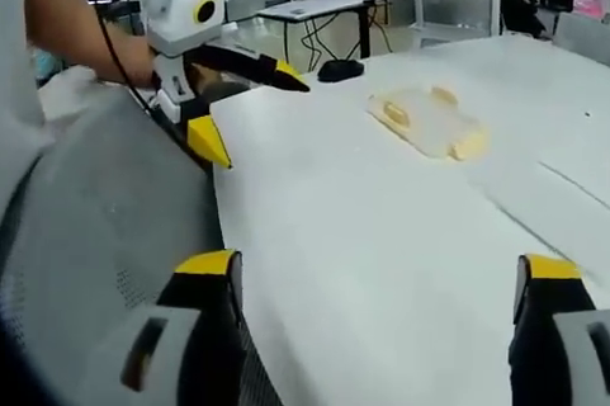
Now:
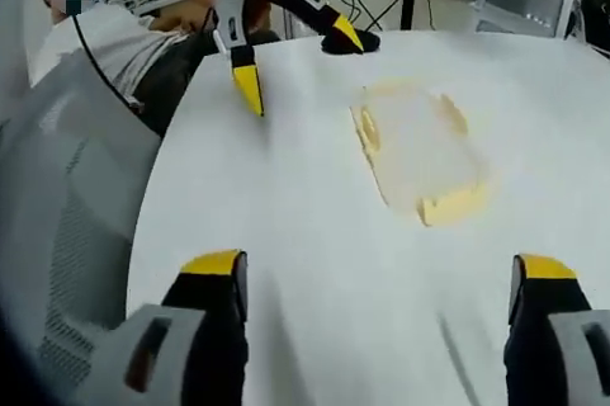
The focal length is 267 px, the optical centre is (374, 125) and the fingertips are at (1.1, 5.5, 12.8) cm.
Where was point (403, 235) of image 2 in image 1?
[443, 171]
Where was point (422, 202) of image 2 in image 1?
[453, 146]
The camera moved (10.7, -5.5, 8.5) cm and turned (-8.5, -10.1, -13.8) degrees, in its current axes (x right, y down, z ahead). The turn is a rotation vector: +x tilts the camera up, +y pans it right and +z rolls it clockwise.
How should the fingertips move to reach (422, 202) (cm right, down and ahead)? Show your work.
In image 1: (453, 146)
Lens distortion: small
Without the rotation = (453, 146) rotated by (8.5, 10.1, 13.8) degrees = (503, 132)
Disparity in x = 503 - 422 = 81 px
Pixels from centre = 503 - 374 = 129 px
Depth = (focal length × move right - pixels from centre × move ahead) / disparity = (267 × 10.7 - 129 × 8.5) / 81 = (2856.9 - 1096.5) / 81 = 1760.4 / 81 = 21.7 cm
Right of the camera ≈ 4.1 cm
Down from the camera ≈ 6.5 cm
From the fingertips = (right, down, depth) - fingertips = (4.1, 6.5, 21.7) - (1.1, 5.5, 12.8) = (3.0, 1.0, 8.9) cm
Is that point where the fingertips would close? no
